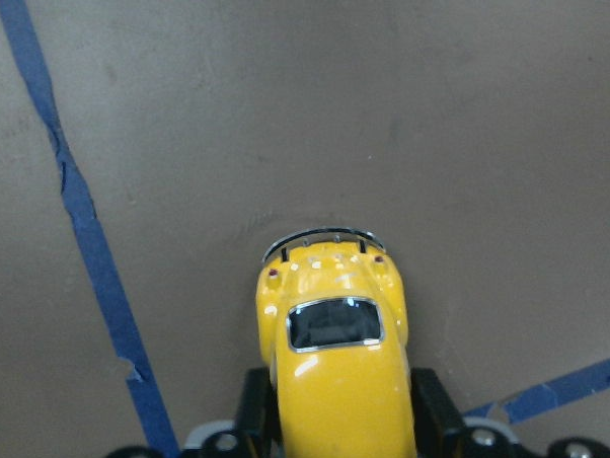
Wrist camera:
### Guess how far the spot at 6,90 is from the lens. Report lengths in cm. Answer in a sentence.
From the lens, the spot at 6,90 is about 16.8 centimeters away.

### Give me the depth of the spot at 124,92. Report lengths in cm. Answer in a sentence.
The depth of the spot at 124,92 is 16.8 centimeters.

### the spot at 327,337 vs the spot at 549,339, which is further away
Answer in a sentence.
Depth comparison of the spot at 327,337 and the spot at 549,339: the farther is the spot at 549,339.

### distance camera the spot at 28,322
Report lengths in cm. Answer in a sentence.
Relative to the camera, the spot at 28,322 sits at a depth of 16.8 centimeters.

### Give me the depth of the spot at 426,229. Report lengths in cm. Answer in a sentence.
The spot at 426,229 lies at roughly 16.7 centimeters from the camera.

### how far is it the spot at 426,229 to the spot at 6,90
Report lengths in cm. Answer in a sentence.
Measured point to point, the spot at 426,229 and the spot at 6,90 are 15.9 centimeters apart.

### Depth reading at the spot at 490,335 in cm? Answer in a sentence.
The camera is separated from the spot at 490,335 by 16.7 centimeters.

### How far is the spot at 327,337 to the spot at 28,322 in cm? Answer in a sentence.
From the spot at 327,337 to the spot at 28,322 it is 11.2 centimeters.

